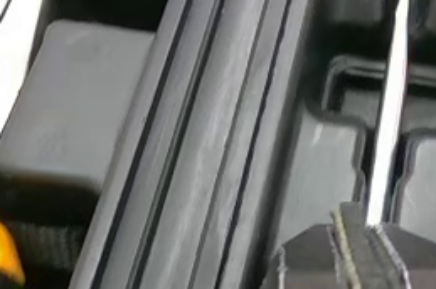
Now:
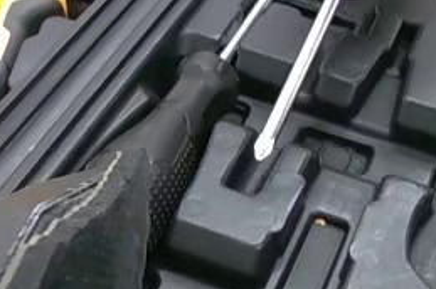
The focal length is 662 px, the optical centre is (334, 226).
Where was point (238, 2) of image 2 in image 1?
[349, 155]
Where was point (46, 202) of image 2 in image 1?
moved
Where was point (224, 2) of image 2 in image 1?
[324, 164]
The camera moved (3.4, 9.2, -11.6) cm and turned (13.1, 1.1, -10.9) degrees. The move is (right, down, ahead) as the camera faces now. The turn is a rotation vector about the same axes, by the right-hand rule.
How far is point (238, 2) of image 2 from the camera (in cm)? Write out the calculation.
Match in image 1: (349, 155)
Lens distortion: small
Without the rotation = (349, 155) rotated by (-13.1, -1.1, 10.9) degrees = (335, 309)
Parallax in y = 309 - 2 = 307 px
Pixels from centre = 309 - 226 = 83 px
Depth = (focal length * move down - pixels from centre * move ahead) / parallax = (662 * 9.2 - 83 * (-11.6)) / 307 = (6090.4 - (-962.8)) / 307 = 7053.2 / 307 = 23.0 cm
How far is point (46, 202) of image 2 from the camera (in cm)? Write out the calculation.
Match in image 1: it moved, so can't triangulate
Estimated depth: about 7.4 cm
